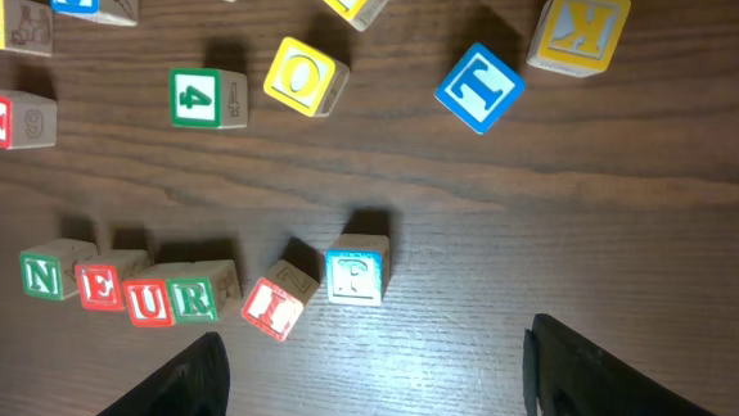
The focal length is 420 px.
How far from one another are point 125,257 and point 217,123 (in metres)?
0.121

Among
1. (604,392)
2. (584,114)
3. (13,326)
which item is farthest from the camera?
(13,326)

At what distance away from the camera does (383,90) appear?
22.7 cm

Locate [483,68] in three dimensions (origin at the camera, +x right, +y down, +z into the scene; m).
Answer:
(0.051, -0.063, 0.187)

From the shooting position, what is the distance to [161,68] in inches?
9.81

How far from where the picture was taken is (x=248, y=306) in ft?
0.778

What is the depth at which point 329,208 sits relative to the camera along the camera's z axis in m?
0.248

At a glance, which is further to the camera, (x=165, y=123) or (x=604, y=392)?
(x=165, y=123)

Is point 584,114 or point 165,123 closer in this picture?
point 584,114

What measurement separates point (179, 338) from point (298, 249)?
0.116m

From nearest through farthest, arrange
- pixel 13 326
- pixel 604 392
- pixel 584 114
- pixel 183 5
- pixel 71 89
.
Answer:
pixel 604 392 < pixel 584 114 < pixel 183 5 < pixel 71 89 < pixel 13 326

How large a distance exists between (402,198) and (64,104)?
22.8 cm

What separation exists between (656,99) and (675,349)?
135 millimetres

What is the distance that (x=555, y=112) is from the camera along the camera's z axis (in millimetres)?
213

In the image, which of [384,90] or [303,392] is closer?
[384,90]

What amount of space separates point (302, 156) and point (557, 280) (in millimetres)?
160

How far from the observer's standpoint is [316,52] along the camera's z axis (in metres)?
0.200

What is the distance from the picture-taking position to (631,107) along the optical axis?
20.6 centimetres

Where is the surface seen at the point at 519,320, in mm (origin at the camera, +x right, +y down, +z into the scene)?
(86, 65, 240)

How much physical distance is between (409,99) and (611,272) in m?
0.144

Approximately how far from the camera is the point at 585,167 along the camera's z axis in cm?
21.6

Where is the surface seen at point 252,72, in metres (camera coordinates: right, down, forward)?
(-0.067, -0.078, 0.239)

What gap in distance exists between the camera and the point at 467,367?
253 millimetres
